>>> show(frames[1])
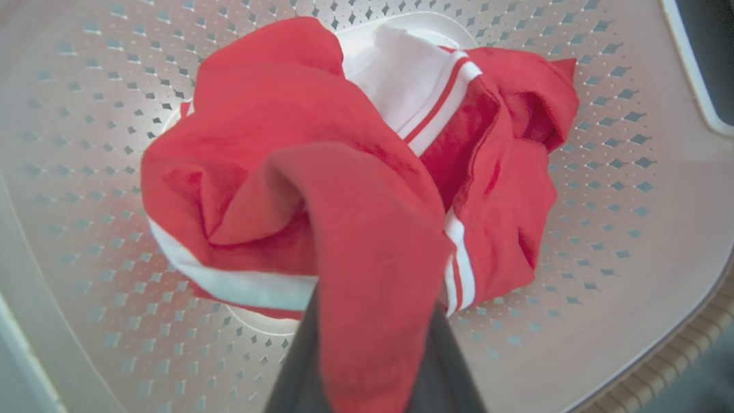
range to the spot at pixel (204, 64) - 17.5 centimetres
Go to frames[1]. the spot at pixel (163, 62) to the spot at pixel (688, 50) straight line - 25.2 centimetres
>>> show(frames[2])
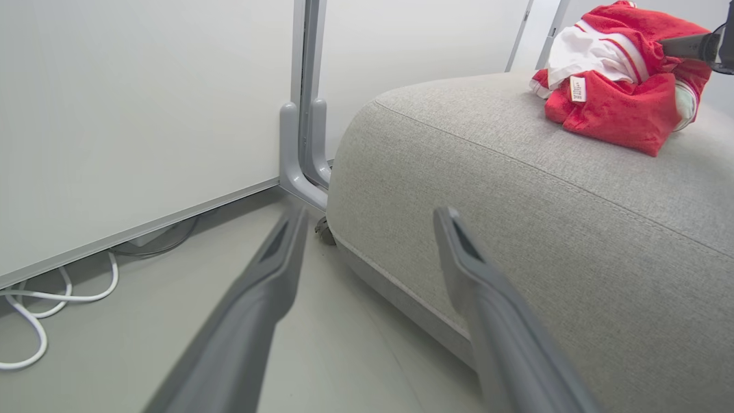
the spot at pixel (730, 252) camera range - 23.8 centimetres
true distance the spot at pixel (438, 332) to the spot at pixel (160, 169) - 48.6 centimetres
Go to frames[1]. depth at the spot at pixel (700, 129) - 14.0 centimetres
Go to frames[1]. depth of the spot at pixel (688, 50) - 13.2 centimetres
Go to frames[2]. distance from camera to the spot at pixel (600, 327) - 28.9 centimetres
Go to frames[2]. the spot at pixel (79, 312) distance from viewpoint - 49.8 centimetres
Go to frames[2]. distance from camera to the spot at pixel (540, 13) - 124.0 centimetres
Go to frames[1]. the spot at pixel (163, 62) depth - 17.4 centimetres
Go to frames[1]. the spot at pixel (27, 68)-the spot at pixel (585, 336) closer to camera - the spot at pixel (27, 68)
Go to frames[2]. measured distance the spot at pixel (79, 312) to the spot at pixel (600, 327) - 66.5 centimetres
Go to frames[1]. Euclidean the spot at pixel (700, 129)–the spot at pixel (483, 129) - 10.2 centimetres
